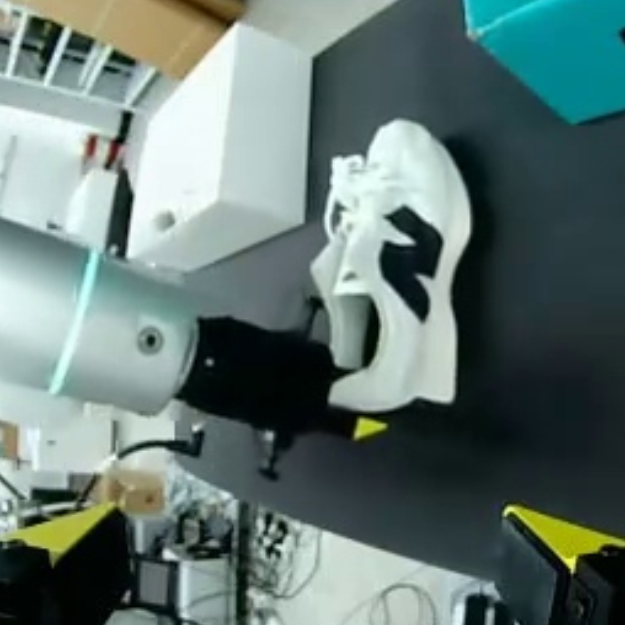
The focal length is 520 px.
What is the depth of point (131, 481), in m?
2.892
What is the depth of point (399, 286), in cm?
43.5
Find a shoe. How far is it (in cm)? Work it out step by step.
Position in the image: (397, 217)
Edge pixels: (316, 259), (453, 273)
Apparent size = √((453 - 316)² + (273 - 259)²) = 138 px
Actual size ≈ 12.6 cm
Distance = focal length × actual size / apparent size = 520 × 12.6 / 138 = 47.5 cm
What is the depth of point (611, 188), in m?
0.373
